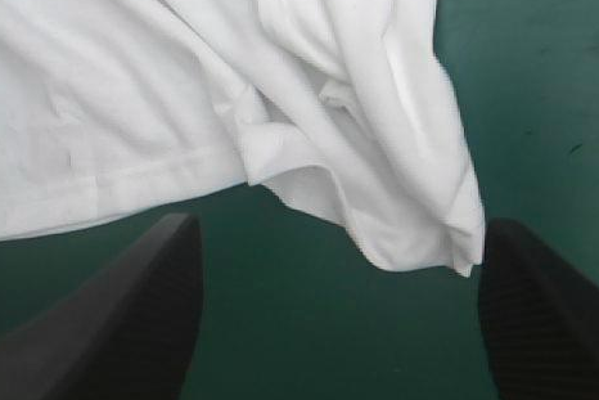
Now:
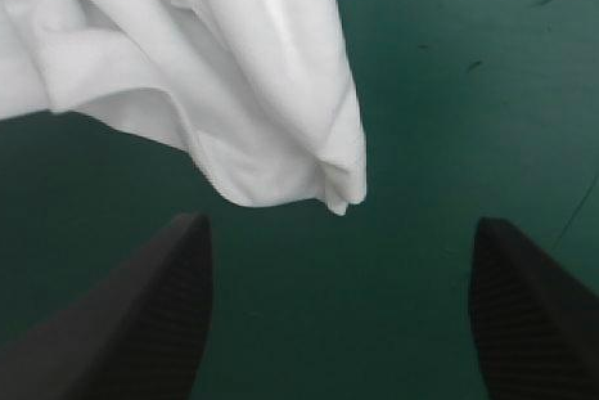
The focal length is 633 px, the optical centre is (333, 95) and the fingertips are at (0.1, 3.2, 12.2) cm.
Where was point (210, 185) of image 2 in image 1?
[360, 253]
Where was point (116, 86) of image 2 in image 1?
[293, 164]
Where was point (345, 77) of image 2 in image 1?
[464, 157]
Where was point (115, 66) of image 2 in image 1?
[291, 149]
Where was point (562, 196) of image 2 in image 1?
out of view
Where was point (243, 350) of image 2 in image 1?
out of view
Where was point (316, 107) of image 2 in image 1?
[442, 180]
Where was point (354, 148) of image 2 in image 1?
[474, 215]
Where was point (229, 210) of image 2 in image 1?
[374, 274]
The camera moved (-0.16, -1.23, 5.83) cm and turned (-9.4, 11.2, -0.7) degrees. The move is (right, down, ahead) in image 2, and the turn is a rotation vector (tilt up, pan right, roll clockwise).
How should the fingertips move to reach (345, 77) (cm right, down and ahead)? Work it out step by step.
In image 1: (464, 157)
Lens distortion: small
Without the rotation = (464, 157) rotated by (9.4, -11.2, 0.7) degrees = (338, 53)
Parallax in y = 53 - 77 = -24 px
Pixels from centre = 53 - 95 = -42 px
Depth = (focal length * move down - pixels from centre * move ahead) / parallax = (633 * (-1.23) - (-42) * 5.83) / (-24) = (-778.59 - (-244.86)) / (-24) = -533.73 / (-24) = 22.2 cm
Right of the camera = (x - centre x) * depth / focal length = (345 - 333) * 22.2 / 633 = 0.4 cm
Down from the camera = (y - centre y) * depth / focal length = (77 - 95) * 22.2 / 633 = -0.6 cm
Offset = (right, down, depth) - fingertips = (0.4, -0.6, 22.2) - (0.1, 3.2, 12.2) = (0.3, -3.8, 10.0) cm
Between the fingers? no
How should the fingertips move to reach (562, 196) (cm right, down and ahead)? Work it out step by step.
In image 1: out of view, so can't triangulate
Depth by eye: about 22.4 cm
Right of the camera = (x - centre x) * depth / focal length = (562 - 333) * 22.4 / 633 = 8.1 cm
Down from the camera = (y - centre y) * depth / focal length = (196 - 95) * 22.4 / 633 = 3.6 cm
Offset = (right, down, depth) - fingertips = (8.1, 3.6, 22.4) - (0.1, 3.2, 12.2) = (8.0, 0.4, 10.2) cm
Between the fingers? no
